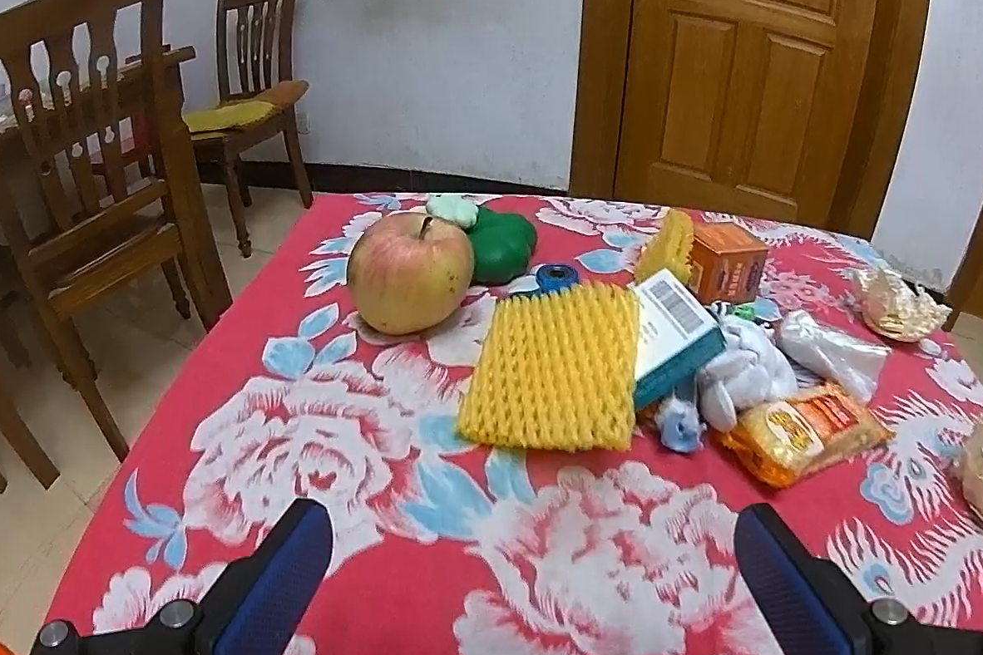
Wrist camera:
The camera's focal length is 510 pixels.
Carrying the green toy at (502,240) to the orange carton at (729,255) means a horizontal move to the right in the frame.
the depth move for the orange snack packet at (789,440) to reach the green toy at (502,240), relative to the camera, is farther
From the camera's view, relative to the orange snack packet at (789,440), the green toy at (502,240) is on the left.
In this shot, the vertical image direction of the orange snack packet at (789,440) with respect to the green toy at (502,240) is down.
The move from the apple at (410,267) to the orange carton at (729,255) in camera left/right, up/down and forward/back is 19.1 cm to the right, 1.9 cm up and 5.2 cm forward.
